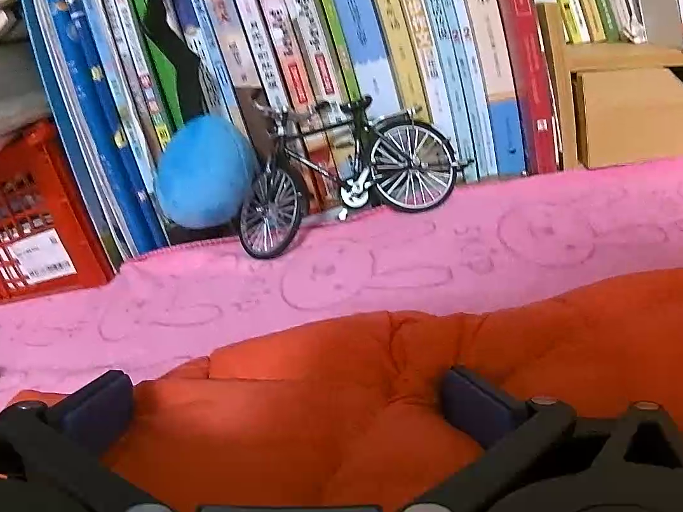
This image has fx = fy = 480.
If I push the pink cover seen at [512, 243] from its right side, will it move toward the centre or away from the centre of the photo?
toward the centre

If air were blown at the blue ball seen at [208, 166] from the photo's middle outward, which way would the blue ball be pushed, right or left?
left

